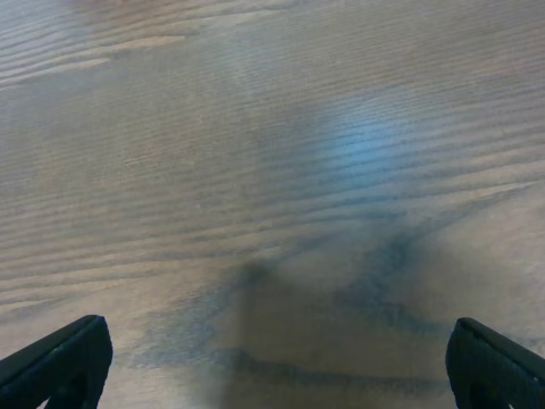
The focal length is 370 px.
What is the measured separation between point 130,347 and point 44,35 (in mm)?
279

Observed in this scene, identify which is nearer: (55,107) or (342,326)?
(342,326)

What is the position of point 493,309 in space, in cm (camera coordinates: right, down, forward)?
(9.8, 4.7, 16.2)

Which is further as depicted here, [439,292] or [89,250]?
[89,250]

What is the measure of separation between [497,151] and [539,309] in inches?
3.22

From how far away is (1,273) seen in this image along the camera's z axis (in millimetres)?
216

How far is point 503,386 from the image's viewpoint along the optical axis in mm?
72

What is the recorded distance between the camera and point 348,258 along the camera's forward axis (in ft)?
0.601

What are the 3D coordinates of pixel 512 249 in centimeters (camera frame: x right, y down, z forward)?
(11.3, 2.1, 17.1)

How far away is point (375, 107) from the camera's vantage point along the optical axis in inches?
8.62

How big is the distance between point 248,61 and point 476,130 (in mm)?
151

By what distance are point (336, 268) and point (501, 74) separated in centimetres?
15.2

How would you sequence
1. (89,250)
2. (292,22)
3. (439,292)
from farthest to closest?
(292,22)
(89,250)
(439,292)

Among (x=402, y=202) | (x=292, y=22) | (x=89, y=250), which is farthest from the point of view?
(x=292, y=22)

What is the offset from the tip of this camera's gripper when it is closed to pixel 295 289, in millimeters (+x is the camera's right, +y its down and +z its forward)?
(12, 8, 86)

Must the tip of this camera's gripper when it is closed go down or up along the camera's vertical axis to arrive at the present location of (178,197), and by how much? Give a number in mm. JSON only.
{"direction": "up", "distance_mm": 38}

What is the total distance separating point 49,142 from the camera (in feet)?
0.837

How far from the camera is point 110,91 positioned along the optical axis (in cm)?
26.6

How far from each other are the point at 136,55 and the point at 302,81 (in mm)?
133

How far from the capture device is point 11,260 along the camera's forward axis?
21.9 centimetres

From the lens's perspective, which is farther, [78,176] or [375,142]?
[78,176]

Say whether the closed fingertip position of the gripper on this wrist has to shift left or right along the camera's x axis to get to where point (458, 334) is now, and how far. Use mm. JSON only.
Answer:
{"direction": "right", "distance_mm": 46}

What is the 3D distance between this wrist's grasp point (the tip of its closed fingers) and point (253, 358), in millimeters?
85

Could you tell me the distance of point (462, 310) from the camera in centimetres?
16.4

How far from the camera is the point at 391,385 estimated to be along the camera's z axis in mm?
156

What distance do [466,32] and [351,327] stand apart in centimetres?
19.8

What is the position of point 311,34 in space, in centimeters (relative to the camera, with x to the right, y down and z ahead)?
(2.7, -11.8, 25.5)
